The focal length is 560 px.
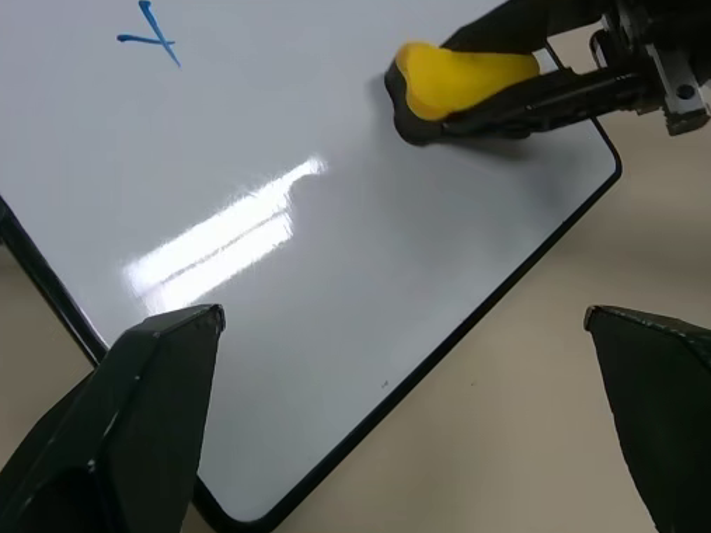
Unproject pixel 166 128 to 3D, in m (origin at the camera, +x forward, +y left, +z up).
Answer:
(0.175, 0.059, 0.043)

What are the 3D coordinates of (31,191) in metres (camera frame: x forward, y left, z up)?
(0.149, 0.087, 0.020)

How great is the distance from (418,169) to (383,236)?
3.8 cm

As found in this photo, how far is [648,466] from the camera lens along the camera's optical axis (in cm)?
8.1

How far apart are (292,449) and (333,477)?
0.055 ft

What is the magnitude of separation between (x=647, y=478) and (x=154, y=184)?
0.480 feet

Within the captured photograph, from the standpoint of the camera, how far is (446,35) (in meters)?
0.263

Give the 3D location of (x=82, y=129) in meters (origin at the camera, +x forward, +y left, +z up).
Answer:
(0.161, 0.079, 0.040)

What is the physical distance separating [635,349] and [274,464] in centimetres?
10.9

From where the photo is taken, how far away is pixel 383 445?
0.179 metres

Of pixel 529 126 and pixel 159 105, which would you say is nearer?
pixel 159 105

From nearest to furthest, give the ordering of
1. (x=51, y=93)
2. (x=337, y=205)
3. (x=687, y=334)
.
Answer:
1. (x=687, y=334)
2. (x=51, y=93)
3. (x=337, y=205)

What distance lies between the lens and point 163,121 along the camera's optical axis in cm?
17.5

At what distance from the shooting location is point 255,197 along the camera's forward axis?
184 millimetres

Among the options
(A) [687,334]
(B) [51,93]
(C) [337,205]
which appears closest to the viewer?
(A) [687,334]

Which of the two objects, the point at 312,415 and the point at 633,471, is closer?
the point at 633,471

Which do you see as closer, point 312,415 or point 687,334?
point 687,334

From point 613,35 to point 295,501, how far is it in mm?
206

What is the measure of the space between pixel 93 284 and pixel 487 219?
15.6 cm

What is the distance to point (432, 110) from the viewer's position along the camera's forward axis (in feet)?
0.708

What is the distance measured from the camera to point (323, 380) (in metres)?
0.176

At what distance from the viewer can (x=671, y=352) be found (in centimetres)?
7.7

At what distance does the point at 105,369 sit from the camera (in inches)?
2.74
